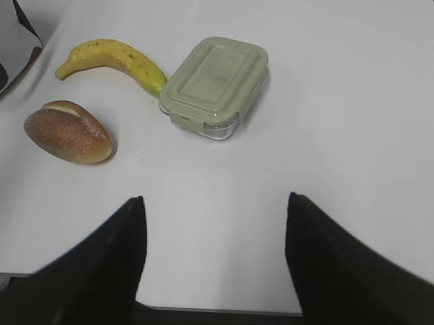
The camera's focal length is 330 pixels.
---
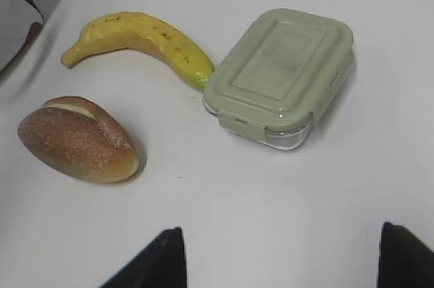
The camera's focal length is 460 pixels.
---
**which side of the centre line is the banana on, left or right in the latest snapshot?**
left

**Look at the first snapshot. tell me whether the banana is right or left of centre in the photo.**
left

